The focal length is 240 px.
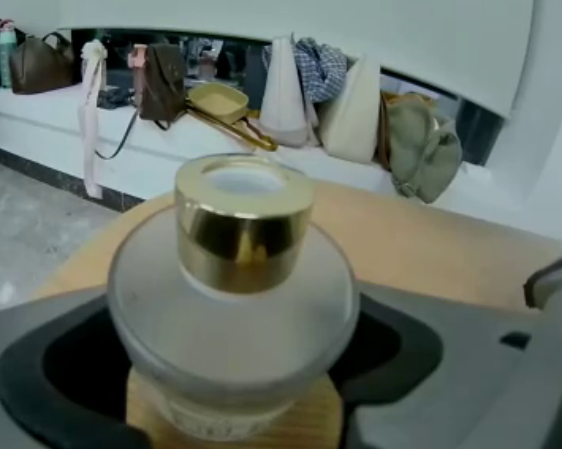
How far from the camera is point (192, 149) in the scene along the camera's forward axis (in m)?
0.569

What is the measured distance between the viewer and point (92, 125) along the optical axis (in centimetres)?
51.3

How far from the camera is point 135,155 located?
0.582 m

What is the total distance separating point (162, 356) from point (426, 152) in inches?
23.27

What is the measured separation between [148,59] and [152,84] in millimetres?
61

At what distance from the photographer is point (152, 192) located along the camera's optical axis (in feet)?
2.174

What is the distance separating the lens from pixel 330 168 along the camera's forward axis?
588 millimetres

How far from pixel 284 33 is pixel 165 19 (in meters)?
0.380

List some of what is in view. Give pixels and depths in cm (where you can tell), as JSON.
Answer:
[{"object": "gold cap", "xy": [243, 220]}, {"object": "container", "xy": [233, 310], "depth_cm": 7.8}]

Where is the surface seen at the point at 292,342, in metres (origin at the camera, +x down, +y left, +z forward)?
(0.039, -0.005, 0.080)

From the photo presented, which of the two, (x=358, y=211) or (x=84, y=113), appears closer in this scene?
(x=358, y=211)

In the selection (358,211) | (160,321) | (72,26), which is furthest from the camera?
(72,26)

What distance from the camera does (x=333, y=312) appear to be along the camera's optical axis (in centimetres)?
9.0

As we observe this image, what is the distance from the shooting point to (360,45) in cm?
56.2

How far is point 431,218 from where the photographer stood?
0.979 ft

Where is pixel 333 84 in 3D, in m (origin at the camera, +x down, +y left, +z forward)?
(-0.294, -0.125, 0.464)

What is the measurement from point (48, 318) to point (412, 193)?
589 millimetres
